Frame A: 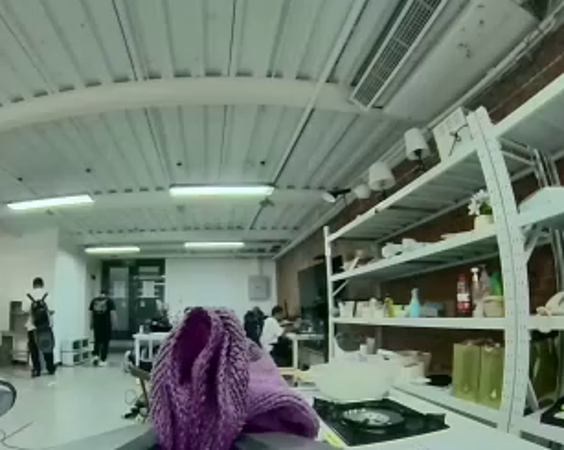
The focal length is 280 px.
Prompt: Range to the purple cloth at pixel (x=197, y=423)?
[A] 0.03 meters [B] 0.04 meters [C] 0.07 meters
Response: C

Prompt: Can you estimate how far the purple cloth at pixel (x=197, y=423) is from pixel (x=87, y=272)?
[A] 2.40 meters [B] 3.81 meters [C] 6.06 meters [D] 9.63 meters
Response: C

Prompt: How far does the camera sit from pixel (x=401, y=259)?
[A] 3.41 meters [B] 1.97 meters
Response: B

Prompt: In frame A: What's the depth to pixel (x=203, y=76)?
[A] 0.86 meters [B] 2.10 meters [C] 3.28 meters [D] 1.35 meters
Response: B

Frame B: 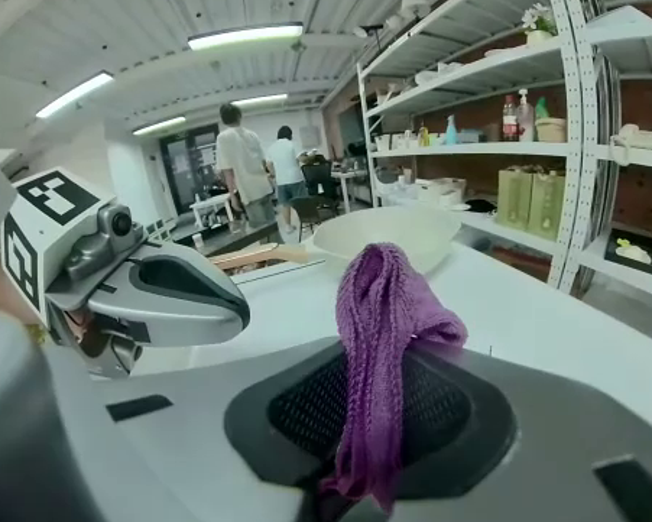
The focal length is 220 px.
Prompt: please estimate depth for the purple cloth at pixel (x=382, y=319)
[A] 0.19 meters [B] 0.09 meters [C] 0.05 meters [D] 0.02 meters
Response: B

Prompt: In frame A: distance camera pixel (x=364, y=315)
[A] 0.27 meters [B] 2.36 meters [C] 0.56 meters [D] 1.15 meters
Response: B

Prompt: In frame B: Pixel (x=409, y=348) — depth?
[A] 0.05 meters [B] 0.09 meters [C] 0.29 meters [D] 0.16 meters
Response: B

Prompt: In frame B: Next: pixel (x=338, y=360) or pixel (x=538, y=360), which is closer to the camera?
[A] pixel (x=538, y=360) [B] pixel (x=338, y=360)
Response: B

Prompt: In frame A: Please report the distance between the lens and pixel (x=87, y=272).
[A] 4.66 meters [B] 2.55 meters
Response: A

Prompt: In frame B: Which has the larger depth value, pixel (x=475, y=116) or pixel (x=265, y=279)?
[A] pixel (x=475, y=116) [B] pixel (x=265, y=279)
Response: A

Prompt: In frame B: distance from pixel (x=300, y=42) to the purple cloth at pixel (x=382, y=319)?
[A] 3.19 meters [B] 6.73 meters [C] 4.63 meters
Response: A

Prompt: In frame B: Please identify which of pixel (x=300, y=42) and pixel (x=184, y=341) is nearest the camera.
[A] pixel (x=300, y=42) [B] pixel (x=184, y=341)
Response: B

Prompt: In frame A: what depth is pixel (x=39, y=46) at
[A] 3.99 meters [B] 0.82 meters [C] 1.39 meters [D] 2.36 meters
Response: C

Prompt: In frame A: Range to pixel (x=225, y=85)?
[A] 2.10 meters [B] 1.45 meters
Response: A

